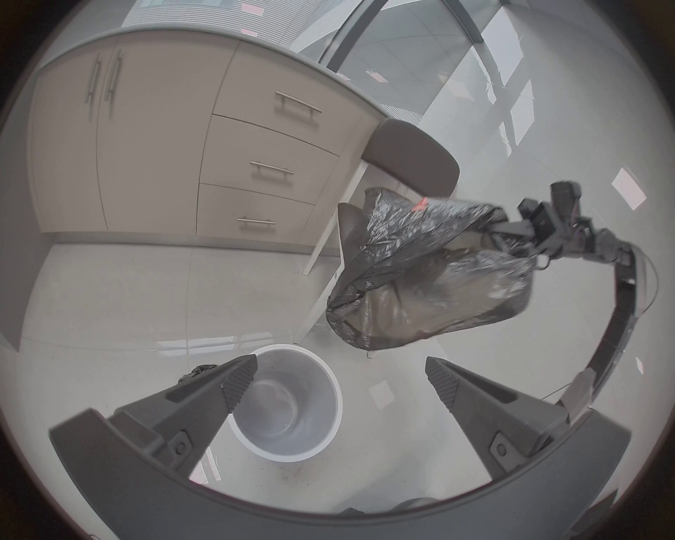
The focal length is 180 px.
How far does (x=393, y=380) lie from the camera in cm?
71.9

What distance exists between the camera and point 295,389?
1.542 ft

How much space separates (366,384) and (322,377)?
0.377 metres

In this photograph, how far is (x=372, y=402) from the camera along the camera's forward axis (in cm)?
60.2

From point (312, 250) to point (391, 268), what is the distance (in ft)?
2.715

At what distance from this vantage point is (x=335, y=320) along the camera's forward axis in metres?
0.293

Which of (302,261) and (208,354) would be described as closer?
(208,354)

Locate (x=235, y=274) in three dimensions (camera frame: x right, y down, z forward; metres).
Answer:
(-0.432, 0.020, 0.709)

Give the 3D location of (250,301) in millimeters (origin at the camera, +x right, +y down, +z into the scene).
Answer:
(-339, 122, 664)

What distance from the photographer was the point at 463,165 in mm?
903

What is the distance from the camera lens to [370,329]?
0.281 metres

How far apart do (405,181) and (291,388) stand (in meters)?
0.798

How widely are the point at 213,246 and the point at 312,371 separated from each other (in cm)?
70.9

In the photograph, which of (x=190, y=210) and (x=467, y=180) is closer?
(x=190, y=210)

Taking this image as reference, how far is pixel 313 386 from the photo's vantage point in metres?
0.406

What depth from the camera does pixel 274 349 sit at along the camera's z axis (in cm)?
35.1

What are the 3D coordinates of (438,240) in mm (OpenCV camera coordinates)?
(121, -35, 199)

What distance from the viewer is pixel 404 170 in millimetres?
574

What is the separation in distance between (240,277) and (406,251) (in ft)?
2.311

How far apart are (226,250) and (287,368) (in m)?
0.621

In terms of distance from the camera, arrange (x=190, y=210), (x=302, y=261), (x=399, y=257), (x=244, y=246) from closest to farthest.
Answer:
(x=399, y=257) < (x=190, y=210) < (x=244, y=246) < (x=302, y=261)

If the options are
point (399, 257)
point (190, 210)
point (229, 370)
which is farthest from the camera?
point (190, 210)

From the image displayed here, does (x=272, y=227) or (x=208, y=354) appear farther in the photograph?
(x=272, y=227)
